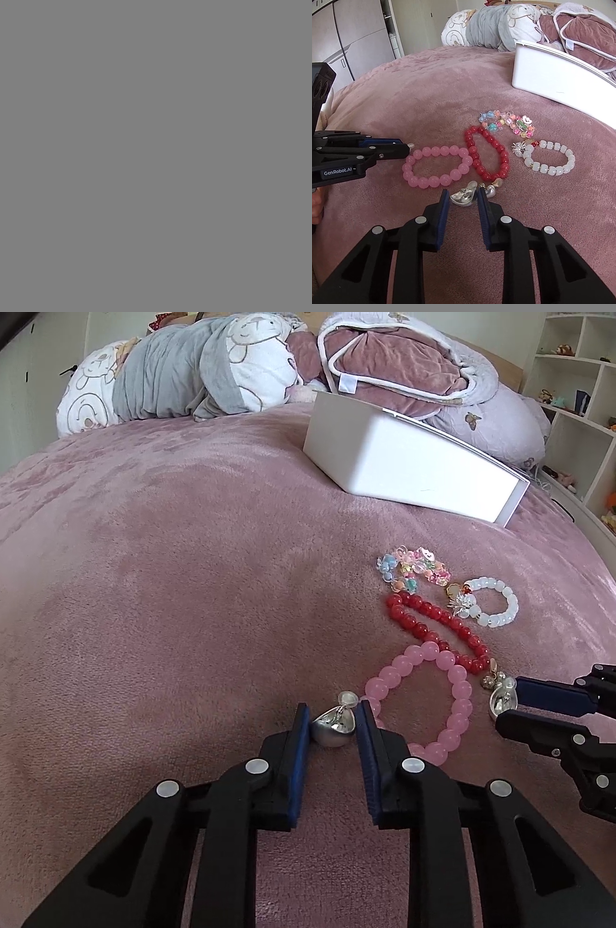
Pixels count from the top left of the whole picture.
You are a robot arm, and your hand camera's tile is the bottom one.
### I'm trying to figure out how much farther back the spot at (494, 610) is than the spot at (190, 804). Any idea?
I'd say 15.0 centimeters.

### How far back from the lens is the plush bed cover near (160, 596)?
Around 12.3 centimeters.

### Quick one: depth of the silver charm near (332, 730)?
That's 11.3 centimeters.

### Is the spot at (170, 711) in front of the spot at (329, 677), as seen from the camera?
yes

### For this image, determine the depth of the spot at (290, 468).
Somewhere near 27.3 centimeters.

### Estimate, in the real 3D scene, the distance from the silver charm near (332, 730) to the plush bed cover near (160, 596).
Estimated: 9.8 centimeters.

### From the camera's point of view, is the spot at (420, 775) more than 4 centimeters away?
yes

